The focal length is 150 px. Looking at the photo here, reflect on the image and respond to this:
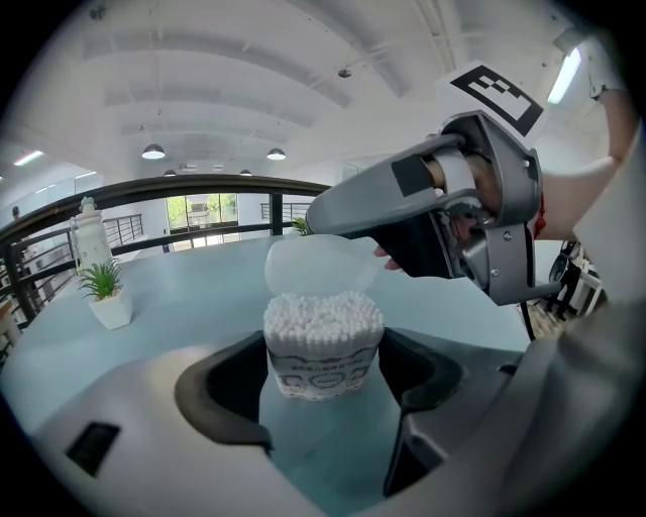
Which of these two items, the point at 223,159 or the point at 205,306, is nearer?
the point at 205,306

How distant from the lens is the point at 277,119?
343.2 centimetres

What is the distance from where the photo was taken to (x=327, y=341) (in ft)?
0.287

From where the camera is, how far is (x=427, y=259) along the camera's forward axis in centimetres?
12.1

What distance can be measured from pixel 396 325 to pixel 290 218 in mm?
6162

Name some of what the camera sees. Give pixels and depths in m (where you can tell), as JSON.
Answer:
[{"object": "small clear container", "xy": [323, 348]}, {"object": "translucent lid", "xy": [315, 267], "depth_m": 0.098}]

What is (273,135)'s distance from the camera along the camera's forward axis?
4189mm

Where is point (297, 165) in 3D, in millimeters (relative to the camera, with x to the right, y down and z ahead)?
(-894, -3179, 4692)

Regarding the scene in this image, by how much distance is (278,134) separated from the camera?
4.180 meters

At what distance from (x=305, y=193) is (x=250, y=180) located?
0.319 metres

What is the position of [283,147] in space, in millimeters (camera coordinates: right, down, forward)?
(-1521, -4163, 4920)

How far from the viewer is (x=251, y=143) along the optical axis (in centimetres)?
439.3

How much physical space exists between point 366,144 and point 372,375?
165.46 inches

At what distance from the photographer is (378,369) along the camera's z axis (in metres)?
0.116

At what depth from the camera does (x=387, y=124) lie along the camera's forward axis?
2.621 m

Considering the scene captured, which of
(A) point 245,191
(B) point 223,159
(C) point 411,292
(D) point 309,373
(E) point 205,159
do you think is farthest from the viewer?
(B) point 223,159

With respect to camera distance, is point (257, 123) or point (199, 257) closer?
point (199, 257)

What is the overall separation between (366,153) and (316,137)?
1865mm
